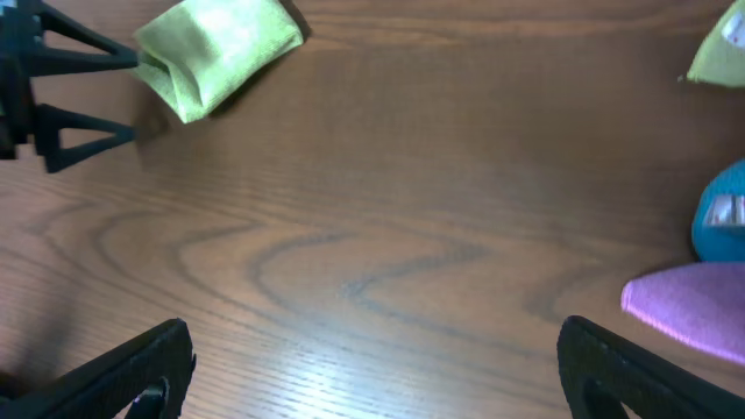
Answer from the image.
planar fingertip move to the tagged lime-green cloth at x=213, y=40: 0.154 meters left / 0.068 meters up.
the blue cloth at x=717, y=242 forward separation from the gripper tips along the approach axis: 0.132 meters.
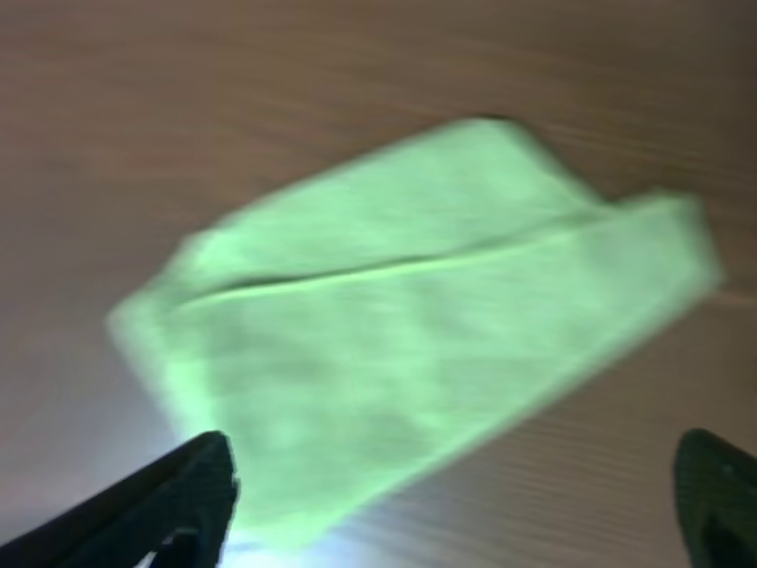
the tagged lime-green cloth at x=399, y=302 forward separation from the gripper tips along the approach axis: 0.191 meters.
